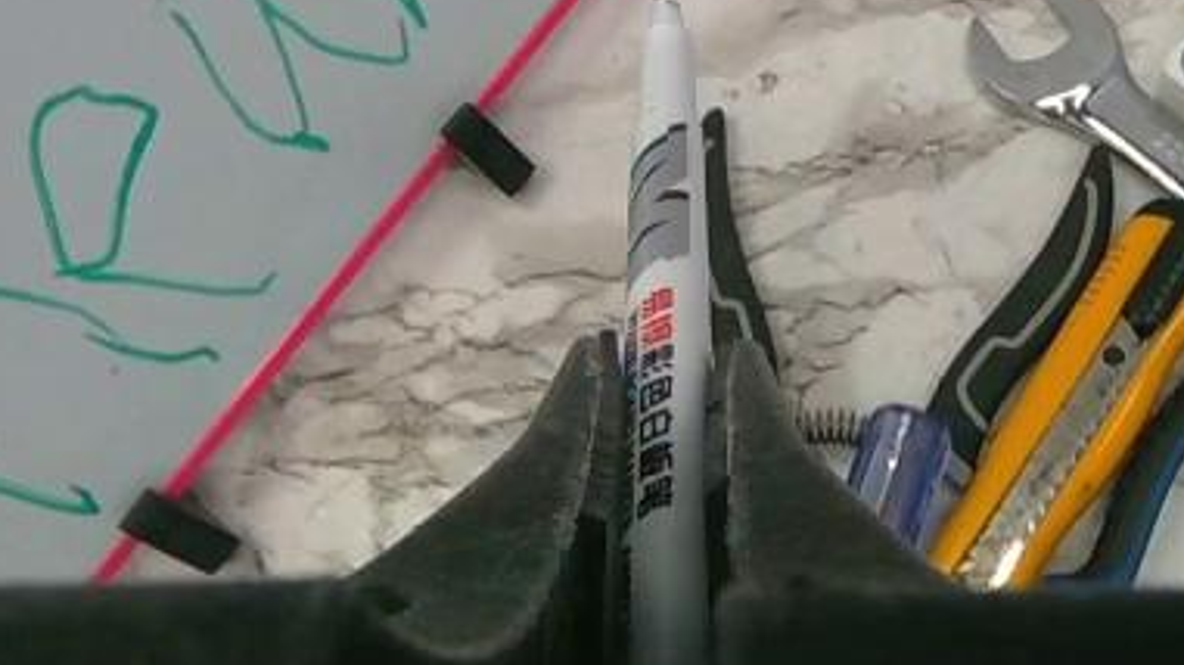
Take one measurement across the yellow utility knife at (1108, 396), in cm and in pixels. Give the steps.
Actual size ~ 3.0 cm
Edge pixels: (1047, 348), (1142, 423)
Size in pixels = sqrt((1142 - 1047)**2 + (423 - 348)**2) = 121 px
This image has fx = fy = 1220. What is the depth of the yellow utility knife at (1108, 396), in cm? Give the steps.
Distance = focal length * actual size / size in pixels = 1220 * 3.0 / 121 = 30.2 cm
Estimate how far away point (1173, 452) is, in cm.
30.2
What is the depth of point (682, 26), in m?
0.183
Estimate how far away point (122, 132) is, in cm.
31.0
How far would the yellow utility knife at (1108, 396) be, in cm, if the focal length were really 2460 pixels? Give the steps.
Distance = focal length * actual size / size in pixels = 2460 * 3.0 / 121 = 61.0 cm
